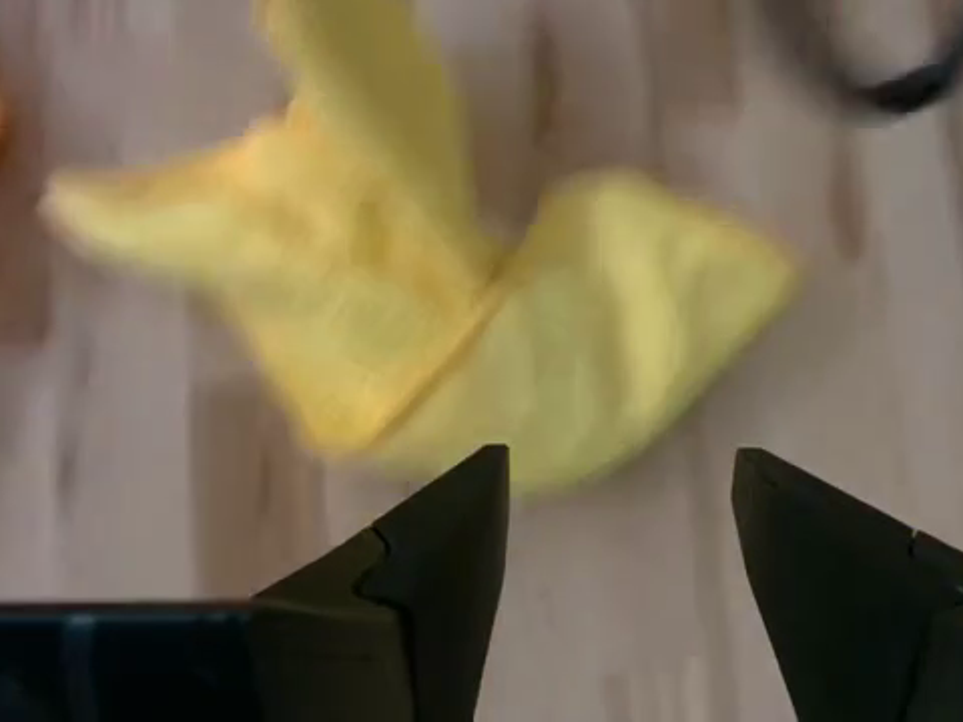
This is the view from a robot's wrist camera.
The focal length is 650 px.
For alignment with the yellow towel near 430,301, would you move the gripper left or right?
left

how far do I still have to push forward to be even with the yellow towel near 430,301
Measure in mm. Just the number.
105

